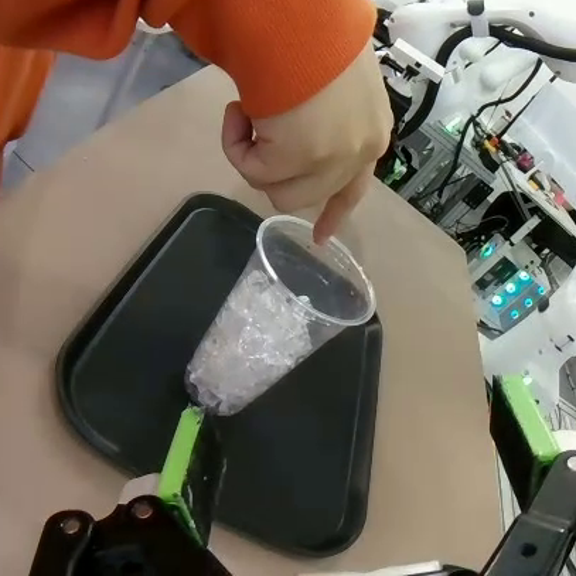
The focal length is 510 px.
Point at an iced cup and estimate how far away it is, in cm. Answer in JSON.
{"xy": [275, 329], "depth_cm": 31.6}
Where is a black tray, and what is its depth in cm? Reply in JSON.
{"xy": [297, 447], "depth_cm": 41.5}
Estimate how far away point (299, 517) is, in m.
0.367
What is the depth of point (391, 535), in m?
0.412
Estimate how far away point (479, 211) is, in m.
2.954
